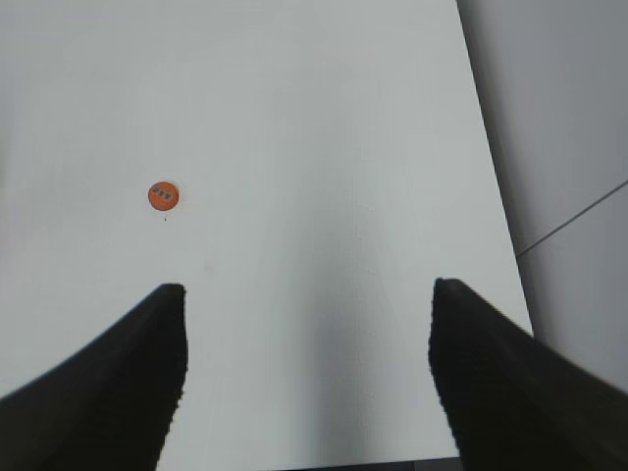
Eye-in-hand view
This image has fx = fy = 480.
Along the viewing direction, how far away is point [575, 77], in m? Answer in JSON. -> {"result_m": 0.454}
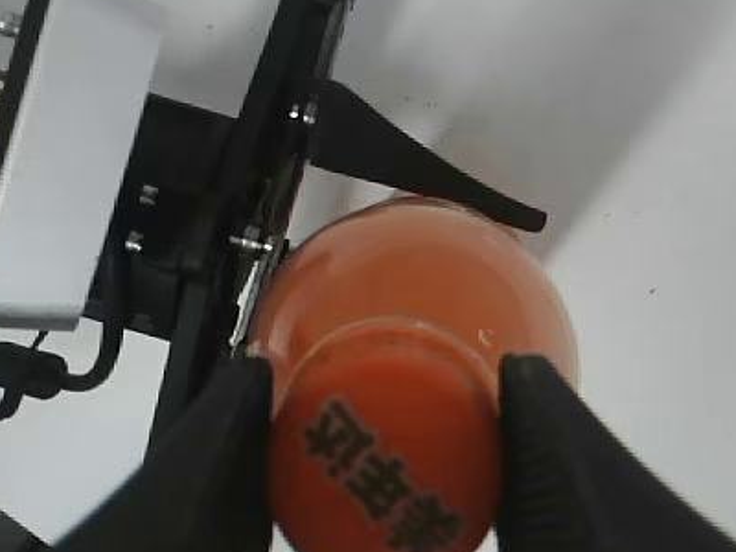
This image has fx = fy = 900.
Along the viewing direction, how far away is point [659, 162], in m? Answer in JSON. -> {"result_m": 0.319}
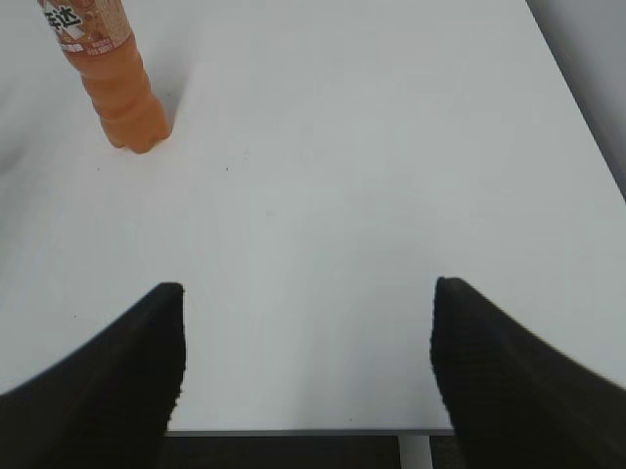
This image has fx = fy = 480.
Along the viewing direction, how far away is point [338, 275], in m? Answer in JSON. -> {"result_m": 0.401}
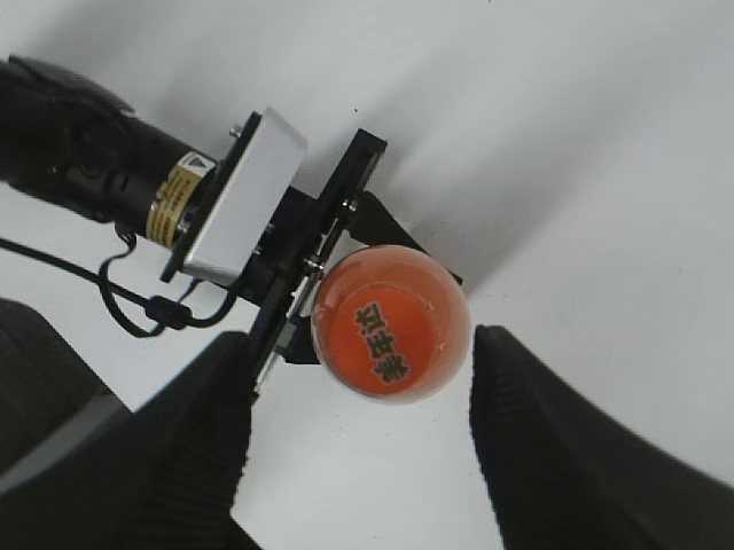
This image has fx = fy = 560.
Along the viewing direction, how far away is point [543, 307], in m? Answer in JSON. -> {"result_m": 0.376}
